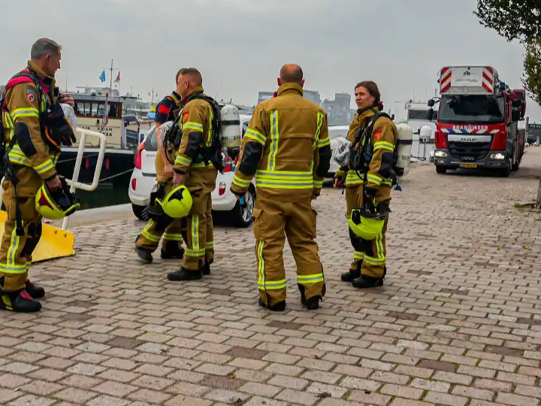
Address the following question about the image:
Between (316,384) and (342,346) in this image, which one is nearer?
(316,384)

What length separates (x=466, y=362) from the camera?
4510mm

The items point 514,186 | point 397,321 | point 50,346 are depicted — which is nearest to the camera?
point 50,346

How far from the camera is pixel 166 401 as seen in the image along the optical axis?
374 centimetres

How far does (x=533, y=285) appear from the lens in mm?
6932

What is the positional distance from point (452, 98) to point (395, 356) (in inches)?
770

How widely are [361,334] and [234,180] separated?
1535mm

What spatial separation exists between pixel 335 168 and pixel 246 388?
1416cm

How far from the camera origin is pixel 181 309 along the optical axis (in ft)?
18.4

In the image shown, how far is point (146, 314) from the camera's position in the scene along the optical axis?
541cm

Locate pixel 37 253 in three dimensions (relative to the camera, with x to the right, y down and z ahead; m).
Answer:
(-2.36, 0.51, 7.21)

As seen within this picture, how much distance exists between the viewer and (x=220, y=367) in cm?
427

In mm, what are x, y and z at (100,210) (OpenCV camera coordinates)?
(-2777, 116, 11576)

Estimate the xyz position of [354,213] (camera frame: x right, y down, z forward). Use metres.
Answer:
(0.75, 0.10, 6.35)

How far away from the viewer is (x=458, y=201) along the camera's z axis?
15.4 metres

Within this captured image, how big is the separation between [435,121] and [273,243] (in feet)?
66.4

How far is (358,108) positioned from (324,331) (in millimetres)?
2271

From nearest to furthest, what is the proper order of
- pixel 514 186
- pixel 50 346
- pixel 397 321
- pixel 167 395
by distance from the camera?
pixel 167 395
pixel 50 346
pixel 397 321
pixel 514 186

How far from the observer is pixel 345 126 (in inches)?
822

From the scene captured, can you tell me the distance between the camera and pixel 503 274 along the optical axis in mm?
7412

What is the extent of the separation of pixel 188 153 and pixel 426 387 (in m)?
3.10

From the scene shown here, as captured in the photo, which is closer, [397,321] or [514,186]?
[397,321]

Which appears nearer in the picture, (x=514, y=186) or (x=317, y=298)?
(x=317, y=298)
